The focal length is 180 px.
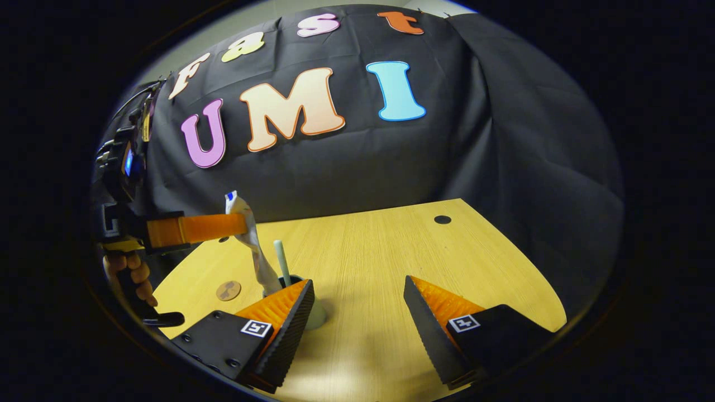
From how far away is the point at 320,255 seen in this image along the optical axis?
17.74 inches

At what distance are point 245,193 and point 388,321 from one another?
2.308ft

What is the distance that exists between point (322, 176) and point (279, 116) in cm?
29.7

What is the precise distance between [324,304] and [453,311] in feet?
0.942

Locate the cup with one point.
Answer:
(313, 312)

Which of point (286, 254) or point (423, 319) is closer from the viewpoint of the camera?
point (423, 319)

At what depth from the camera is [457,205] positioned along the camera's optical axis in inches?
23.33

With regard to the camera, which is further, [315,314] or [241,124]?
[241,124]

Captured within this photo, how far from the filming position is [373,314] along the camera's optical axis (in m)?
0.258

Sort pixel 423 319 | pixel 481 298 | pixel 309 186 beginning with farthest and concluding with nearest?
1. pixel 309 186
2. pixel 481 298
3. pixel 423 319

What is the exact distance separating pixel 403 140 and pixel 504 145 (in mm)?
452

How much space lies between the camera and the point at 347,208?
0.673 metres

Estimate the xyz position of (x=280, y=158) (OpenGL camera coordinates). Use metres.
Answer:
(-0.278, 0.189, -0.575)

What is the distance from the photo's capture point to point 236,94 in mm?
435

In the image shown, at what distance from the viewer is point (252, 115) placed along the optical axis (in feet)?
1.596

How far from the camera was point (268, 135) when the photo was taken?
52.8 centimetres

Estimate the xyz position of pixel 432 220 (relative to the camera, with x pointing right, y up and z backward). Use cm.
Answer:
(23.3, -5.3, -53.0)

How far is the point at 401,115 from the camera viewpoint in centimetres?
52.1
